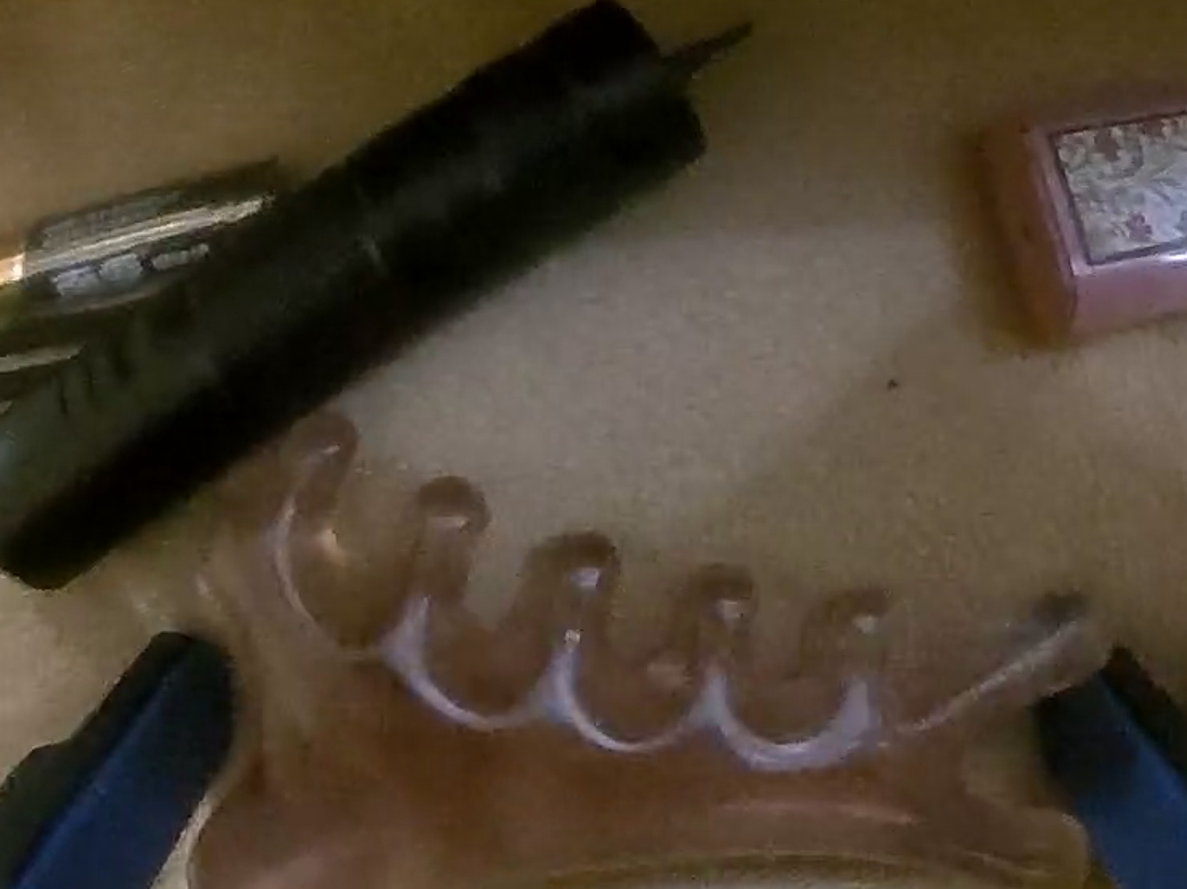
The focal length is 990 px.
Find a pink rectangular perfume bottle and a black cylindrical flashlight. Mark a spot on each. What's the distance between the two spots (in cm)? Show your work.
Pink rectangular perfume bottle: pixel (1176, 217), depth ≈ 9.1 cm
Black cylindrical flashlight: pixel (343, 282), depth ≈ 8.9 cm
Gap across the image ≈ 8.3 cm
Depth gap = 9.1 - 8.9 = 0.2 cm
Distance = sqrt(gap across the image^2 + depth gap^2) = sqrt(8.3^2 + 0.2^2) = 8.3 cm
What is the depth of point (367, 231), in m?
0.089
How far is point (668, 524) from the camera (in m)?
0.098
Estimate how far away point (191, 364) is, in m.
0.088
